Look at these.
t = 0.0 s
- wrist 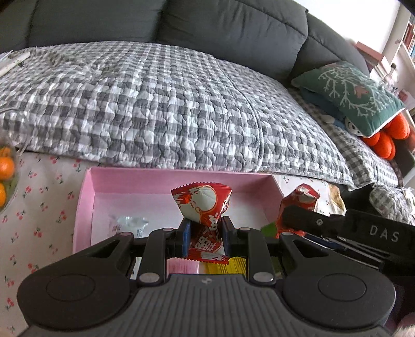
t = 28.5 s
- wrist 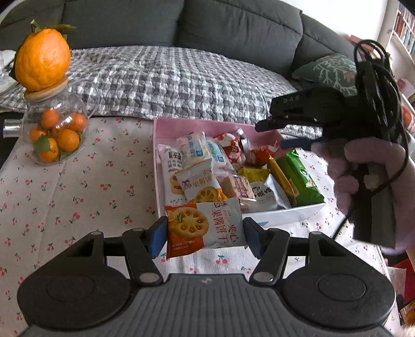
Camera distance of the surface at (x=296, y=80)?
The range from the camera to the surface at (x=296, y=80) is 83.2 cm.

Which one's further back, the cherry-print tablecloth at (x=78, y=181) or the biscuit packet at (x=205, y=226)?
Of the cherry-print tablecloth at (x=78, y=181) and the biscuit packet at (x=205, y=226), the one with the larger depth is the cherry-print tablecloth.

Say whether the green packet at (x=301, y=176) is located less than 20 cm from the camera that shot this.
Nope.

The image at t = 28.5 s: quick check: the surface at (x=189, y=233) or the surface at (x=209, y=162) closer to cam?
Between the surface at (x=189, y=233) and the surface at (x=209, y=162), the one more in the foreground is the surface at (x=189, y=233).

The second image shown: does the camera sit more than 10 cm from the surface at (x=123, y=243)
Nope.

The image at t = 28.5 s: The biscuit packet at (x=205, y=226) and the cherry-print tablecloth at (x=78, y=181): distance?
Going straight from the biscuit packet at (x=205, y=226) to the cherry-print tablecloth at (x=78, y=181) covers 22.4 cm.

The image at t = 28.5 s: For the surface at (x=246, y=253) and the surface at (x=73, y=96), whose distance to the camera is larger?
Checking the surface at (x=246, y=253) against the surface at (x=73, y=96), the farther from the camera turns out to be the surface at (x=73, y=96).

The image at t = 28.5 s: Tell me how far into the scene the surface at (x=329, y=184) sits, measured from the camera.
The z-distance from the camera to the surface at (x=329, y=184) is 37.6 cm.

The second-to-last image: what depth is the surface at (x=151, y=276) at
In camera coordinates, the surface at (x=151, y=276) has a depth of 6.0 cm.

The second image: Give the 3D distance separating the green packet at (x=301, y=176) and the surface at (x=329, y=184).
Going straight from the green packet at (x=301, y=176) to the surface at (x=329, y=184) covers 17.1 cm.

